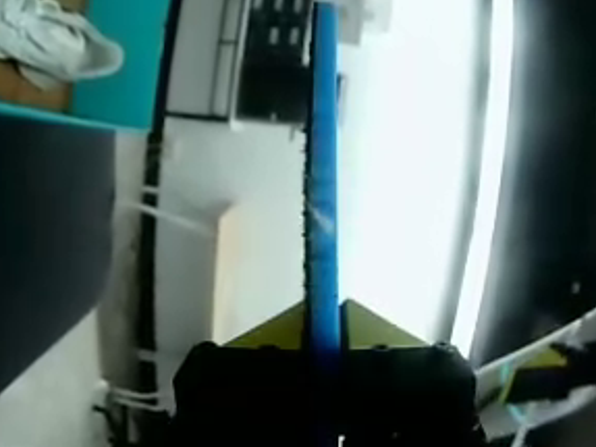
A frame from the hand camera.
Q: the depth at the surface at x=389, y=194?
A: 312 cm.
Q: Of the surface at x=393, y=40 and the surface at x=57, y=404, which lies nearer to the camera?
A: The surface at x=57, y=404.
Q: What depth does the camera see the surface at x=420, y=111 at?
A: 303 cm.
Q: The surface at x=422, y=38 from the surface at x=420, y=111, distance?
A: 55 cm.
Q: How long would a straight line from the surface at x=264, y=256 to the surface at x=393, y=40 be?
A: 184 cm.
